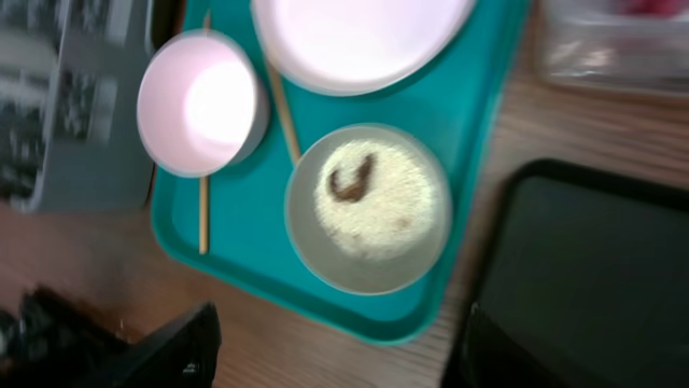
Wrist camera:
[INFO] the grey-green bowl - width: 12 cm
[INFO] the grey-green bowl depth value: 27 cm
